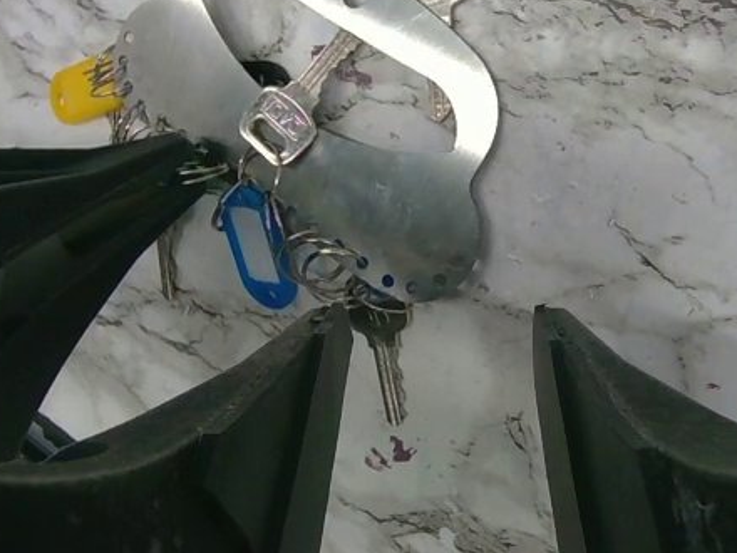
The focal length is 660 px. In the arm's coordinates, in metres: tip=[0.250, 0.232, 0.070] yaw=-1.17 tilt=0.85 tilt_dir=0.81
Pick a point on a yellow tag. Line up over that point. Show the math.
Yellow tag: pixel (82, 99)
Spot straight below the gripper: (521, 282)
Offset right in the picture ≈ -0.178 m
Offset up in the picture ≈ 0.064 m
Picture right, in the arm's axes = (cos(yaw), sin(yaw)) = (cos(-1.17), sin(-1.17)) = (0.390, -0.921)
Picture up, in the arm's axes = (-sin(yaw), cos(yaw)) = (0.921, 0.390)
Move = offset right * picture right + offset up * picture up = -0.178 * (0.390, -0.921) + 0.064 * (0.921, 0.390) = (-0.010, 0.189) m
New position = tip + move = (0.250, 0.232) + (-0.010, 0.189) = (0.240, 0.421) m
Distance to move = sqrt((-0.010)^2 + 0.189^2) = 0.189 m
Lined up before the move (within 0.02 m)? 0.189 >= 0.02, so no
